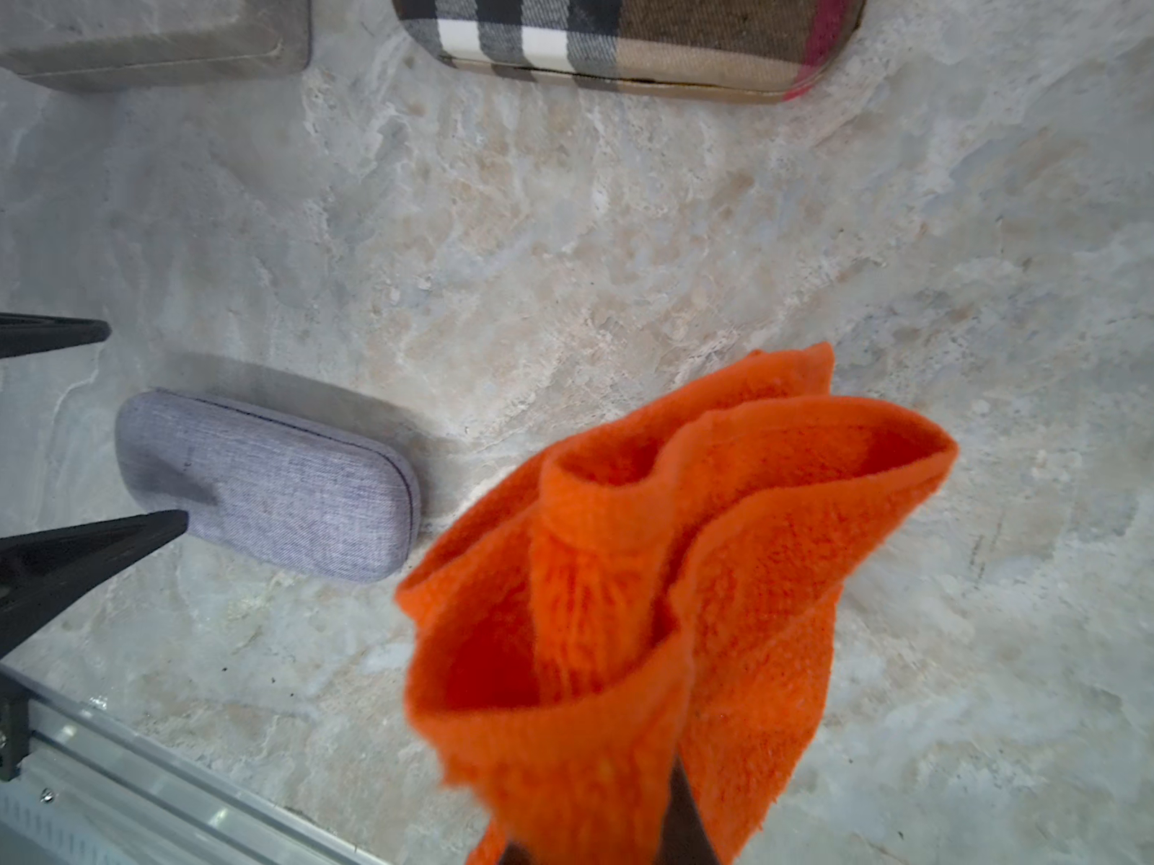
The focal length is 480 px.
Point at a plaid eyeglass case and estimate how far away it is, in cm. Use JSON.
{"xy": [712, 49], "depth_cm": 15.1}
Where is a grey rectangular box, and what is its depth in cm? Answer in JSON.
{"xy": [68, 43], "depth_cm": 20.3}
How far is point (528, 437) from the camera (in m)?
0.218
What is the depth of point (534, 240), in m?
0.203
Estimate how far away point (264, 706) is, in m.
0.284
